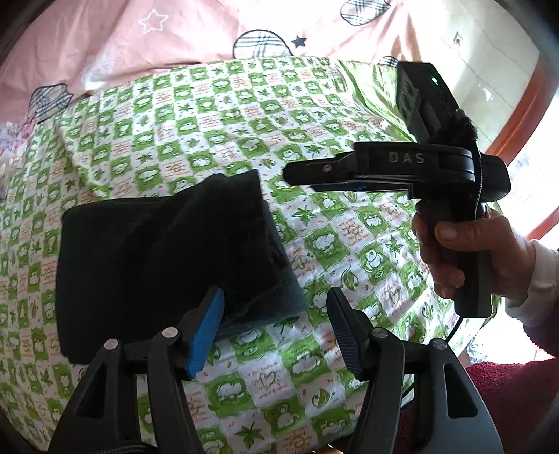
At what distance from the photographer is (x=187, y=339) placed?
0.235 ft

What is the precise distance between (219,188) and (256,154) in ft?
0.49

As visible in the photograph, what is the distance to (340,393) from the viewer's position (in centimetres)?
16.0

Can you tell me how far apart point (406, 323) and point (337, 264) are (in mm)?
110

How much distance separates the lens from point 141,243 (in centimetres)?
19.0

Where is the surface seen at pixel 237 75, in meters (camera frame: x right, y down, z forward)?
(-0.082, -0.346, 0.368)

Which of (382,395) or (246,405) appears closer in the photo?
(382,395)

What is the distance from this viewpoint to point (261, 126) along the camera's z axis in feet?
1.12

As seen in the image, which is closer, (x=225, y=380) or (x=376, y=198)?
(x=225, y=380)

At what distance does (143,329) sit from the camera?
16.3 centimetres

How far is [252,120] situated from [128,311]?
0.35 m

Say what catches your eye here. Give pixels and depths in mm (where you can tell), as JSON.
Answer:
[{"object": "dark red cloth", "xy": [506, 401]}, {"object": "dark pants", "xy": [164, 251]}, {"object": "pink quilt", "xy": [174, 35]}, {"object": "green checked bedspread", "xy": [244, 139], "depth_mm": 319}]

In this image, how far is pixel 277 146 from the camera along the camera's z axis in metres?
0.31

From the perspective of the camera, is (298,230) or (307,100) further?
(307,100)

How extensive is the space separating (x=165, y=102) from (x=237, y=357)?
0.43m

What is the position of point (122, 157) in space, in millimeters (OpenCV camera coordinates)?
(-244, -123, 264)

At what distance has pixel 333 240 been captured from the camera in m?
0.24

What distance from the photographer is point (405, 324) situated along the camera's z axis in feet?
0.64
